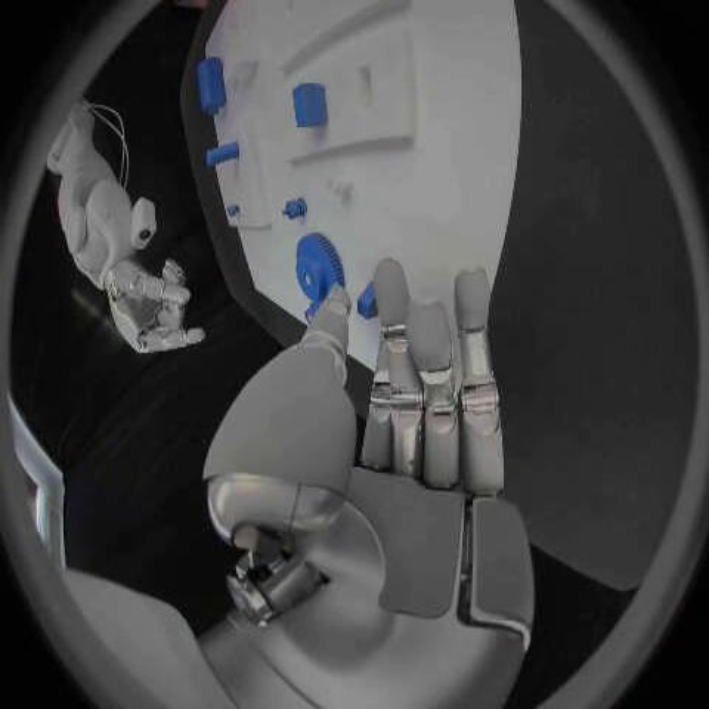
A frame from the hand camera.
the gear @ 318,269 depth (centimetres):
16.1
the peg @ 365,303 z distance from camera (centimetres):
13.1
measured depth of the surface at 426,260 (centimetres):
11.3
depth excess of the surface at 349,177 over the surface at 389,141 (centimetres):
2.8
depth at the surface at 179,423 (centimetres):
55.2
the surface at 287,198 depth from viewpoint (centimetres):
16.4
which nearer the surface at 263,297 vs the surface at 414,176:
surface at 414,176
